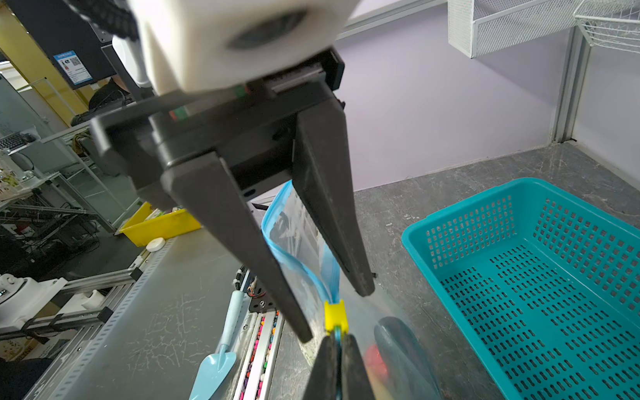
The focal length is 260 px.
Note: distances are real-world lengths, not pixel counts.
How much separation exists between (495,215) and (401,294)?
8.44 inches

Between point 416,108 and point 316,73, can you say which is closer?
point 316,73

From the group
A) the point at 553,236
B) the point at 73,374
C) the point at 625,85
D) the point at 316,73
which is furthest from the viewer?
the point at 73,374

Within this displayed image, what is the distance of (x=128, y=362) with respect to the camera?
57.2 centimetres

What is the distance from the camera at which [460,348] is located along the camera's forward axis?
1.225 feet

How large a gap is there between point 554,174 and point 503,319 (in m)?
0.38

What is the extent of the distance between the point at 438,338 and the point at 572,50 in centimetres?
68.1

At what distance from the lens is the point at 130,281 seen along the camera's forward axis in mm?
798

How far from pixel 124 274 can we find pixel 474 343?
916 mm

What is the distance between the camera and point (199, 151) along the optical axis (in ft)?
0.32

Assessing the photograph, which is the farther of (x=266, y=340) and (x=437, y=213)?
(x=266, y=340)

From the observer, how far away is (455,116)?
2.222 ft

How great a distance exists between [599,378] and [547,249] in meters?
0.19

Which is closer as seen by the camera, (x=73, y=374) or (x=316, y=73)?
(x=316, y=73)

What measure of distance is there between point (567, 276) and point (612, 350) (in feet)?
0.36

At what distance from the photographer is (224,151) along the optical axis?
10.5 cm

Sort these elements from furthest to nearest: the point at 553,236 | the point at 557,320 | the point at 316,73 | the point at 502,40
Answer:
1. the point at 502,40
2. the point at 553,236
3. the point at 557,320
4. the point at 316,73

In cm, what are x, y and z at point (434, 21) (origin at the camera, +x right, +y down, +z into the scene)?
(26.0, -37.9, 57.7)

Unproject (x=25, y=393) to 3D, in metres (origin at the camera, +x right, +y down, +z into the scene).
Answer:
(-0.637, 0.394, 0.608)

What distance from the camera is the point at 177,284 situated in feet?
2.35

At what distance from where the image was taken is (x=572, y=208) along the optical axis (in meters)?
0.37

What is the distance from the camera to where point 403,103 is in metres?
0.68

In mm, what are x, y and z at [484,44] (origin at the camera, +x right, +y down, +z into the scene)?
(301, -266, 458)
